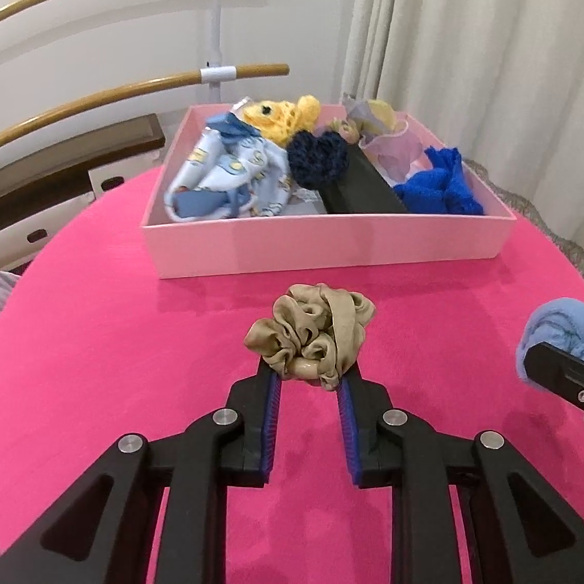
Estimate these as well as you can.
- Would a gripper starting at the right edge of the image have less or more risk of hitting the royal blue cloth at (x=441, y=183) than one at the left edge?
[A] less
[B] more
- [B]
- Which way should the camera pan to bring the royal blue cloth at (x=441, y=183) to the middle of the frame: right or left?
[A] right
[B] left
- [A]
